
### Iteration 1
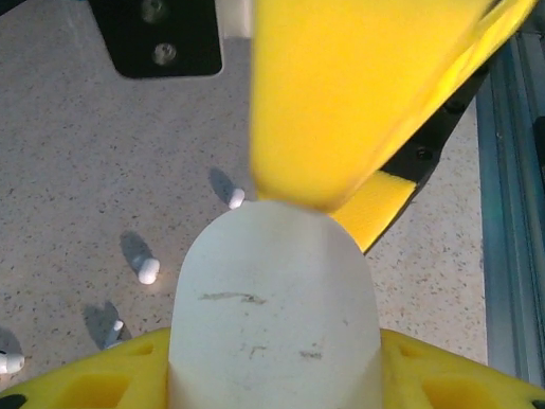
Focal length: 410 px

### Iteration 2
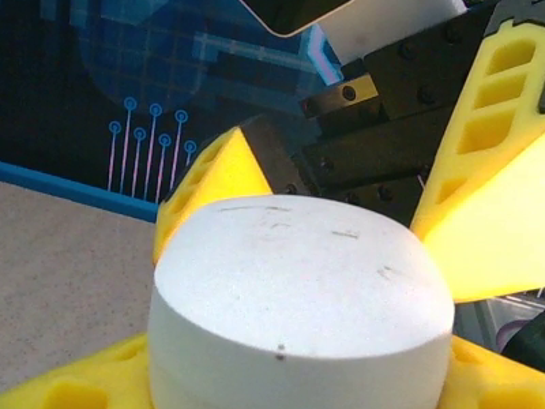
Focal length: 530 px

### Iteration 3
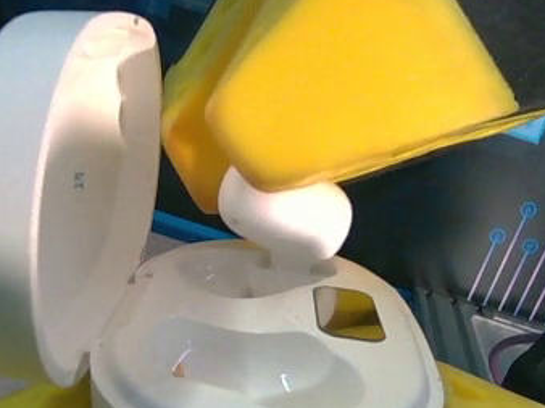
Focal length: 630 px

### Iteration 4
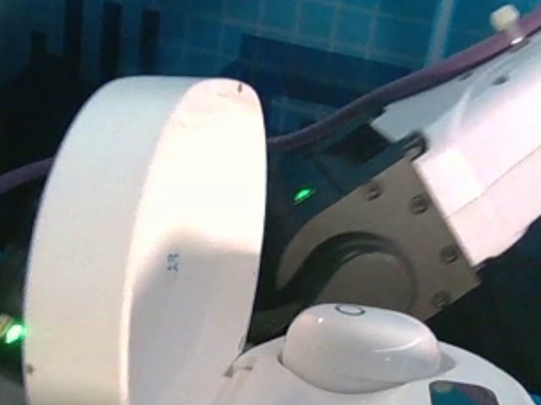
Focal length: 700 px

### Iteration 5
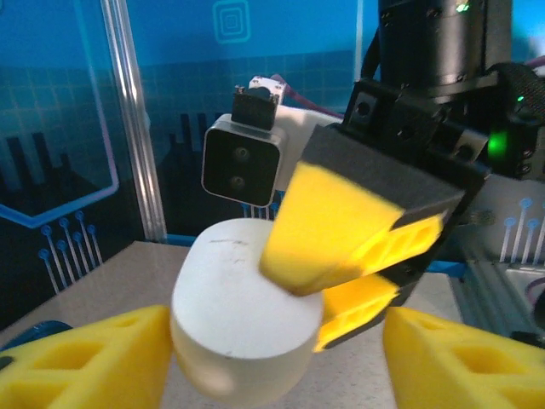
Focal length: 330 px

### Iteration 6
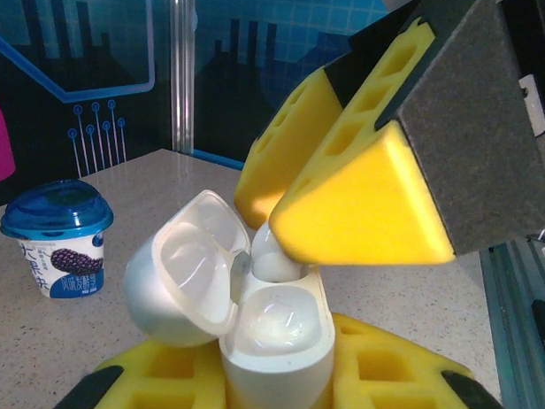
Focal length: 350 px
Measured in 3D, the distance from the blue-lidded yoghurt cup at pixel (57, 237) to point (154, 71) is 20.7 inches.
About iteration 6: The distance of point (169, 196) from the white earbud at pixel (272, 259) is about 22.5 inches.
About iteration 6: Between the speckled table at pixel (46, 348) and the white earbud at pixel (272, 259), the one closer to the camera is the white earbud.
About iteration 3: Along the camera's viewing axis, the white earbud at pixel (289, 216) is 3.5 inches out.
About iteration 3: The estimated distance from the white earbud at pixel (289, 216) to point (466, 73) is 1.2 inches.
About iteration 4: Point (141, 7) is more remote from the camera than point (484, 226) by 19.9 inches.
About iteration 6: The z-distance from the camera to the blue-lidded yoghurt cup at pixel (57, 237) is 13.0 inches.
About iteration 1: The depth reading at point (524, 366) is 10.6 inches.
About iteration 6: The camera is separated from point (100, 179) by 25.8 inches.
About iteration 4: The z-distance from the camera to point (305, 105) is 27.8 inches.
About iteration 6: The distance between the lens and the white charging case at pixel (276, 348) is 2.3 inches.
